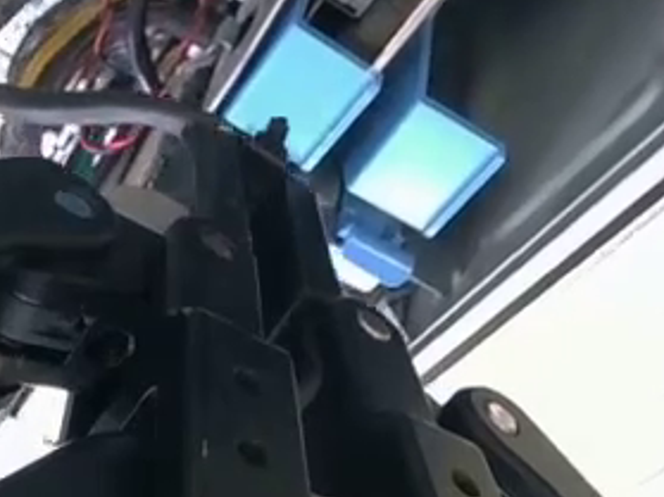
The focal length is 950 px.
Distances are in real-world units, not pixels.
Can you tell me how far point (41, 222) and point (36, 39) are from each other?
0.596 feet

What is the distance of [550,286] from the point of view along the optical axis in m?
0.197

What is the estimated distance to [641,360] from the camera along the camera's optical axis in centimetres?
43.0

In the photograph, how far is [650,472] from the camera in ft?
1.573

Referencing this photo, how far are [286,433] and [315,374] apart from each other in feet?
0.102

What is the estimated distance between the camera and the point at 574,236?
0.188 meters

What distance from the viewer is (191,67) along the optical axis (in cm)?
27.2

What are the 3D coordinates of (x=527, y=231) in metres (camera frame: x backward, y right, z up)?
(-0.200, 0.039, 0.003)

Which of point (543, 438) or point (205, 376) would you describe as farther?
point (543, 438)

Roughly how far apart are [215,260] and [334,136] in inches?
3.07

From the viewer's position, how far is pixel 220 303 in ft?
0.357

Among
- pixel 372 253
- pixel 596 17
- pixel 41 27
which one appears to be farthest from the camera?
pixel 41 27

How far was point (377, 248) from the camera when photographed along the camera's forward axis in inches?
7.97

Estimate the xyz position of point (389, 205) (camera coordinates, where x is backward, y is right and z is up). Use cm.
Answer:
(-20.0, 1.1, 0.9)

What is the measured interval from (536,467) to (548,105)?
0.123m

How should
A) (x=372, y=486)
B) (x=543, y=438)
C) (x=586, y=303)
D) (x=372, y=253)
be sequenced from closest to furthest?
1. (x=372, y=486)
2. (x=543, y=438)
3. (x=372, y=253)
4. (x=586, y=303)

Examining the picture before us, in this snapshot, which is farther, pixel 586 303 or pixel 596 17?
pixel 586 303

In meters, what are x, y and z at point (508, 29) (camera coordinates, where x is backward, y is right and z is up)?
(-0.264, 0.047, 0.060)

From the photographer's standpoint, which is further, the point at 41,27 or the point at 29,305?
the point at 41,27

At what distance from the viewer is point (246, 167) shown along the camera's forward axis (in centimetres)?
15.1

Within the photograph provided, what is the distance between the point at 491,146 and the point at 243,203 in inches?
2.71

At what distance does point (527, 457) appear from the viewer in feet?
0.379

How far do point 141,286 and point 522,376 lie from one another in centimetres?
35.6
